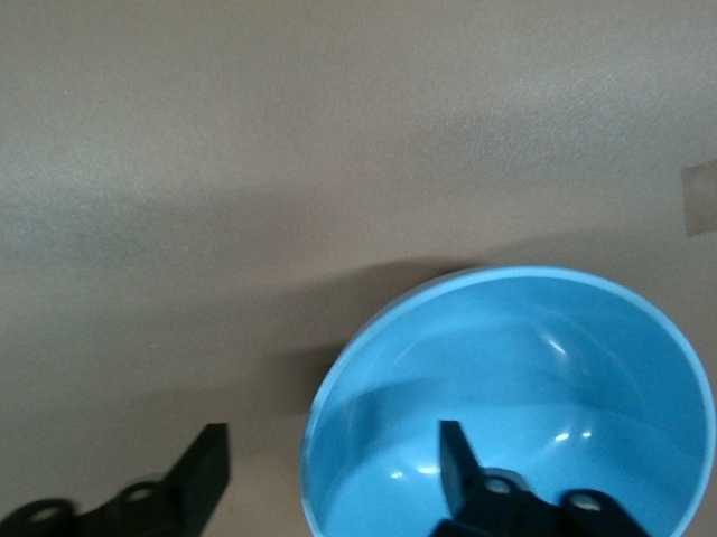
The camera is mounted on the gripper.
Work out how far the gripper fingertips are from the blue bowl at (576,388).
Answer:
10.3 cm
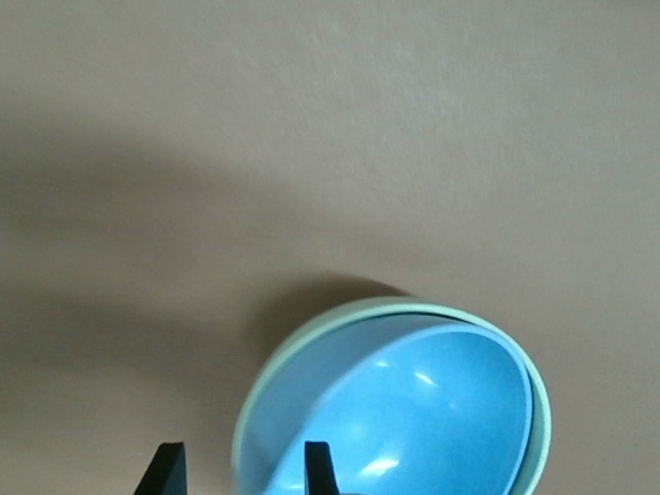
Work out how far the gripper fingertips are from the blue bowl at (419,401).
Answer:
11.7 cm
